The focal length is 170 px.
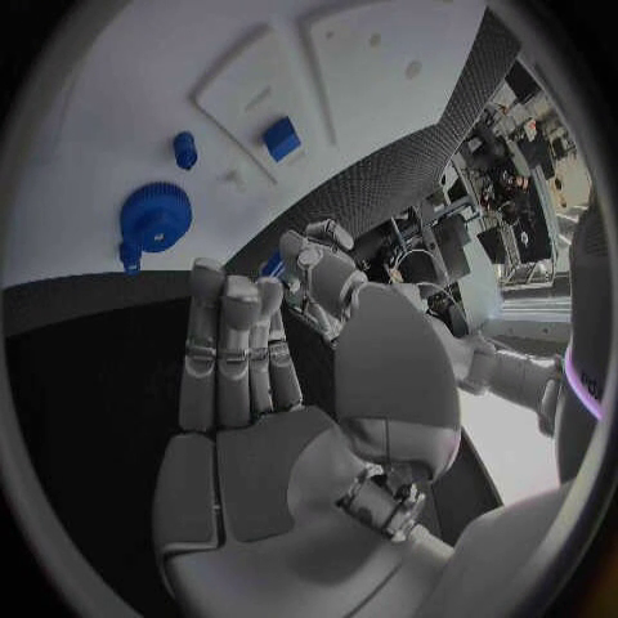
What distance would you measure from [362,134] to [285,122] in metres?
0.099

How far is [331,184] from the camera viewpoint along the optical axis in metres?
0.221

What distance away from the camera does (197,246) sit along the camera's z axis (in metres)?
0.183

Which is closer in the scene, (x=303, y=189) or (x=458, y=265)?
(x=303, y=189)

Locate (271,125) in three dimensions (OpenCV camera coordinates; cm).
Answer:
(-2.2, -10.0, 9.2)

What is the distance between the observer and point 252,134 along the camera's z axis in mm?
92

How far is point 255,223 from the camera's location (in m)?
0.216

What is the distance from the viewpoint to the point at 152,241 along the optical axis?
0.337 ft

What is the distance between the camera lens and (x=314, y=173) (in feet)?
0.583

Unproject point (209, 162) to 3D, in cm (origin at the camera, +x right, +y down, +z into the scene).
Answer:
(-7.0, -8.6, 9.9)

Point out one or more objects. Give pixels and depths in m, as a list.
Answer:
- blue gear (155,216): 0.092 m
- blue block (281,137): 0.092 m

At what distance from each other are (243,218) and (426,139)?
0.909 ft

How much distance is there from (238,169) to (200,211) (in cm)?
5.1

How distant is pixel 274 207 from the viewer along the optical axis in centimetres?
20.8

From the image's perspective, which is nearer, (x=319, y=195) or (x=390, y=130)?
(x=390, y=130)

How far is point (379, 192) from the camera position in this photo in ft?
1.014

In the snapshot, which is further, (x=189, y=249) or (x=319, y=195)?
(x=319, y=195)

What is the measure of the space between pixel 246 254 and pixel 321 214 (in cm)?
14.5
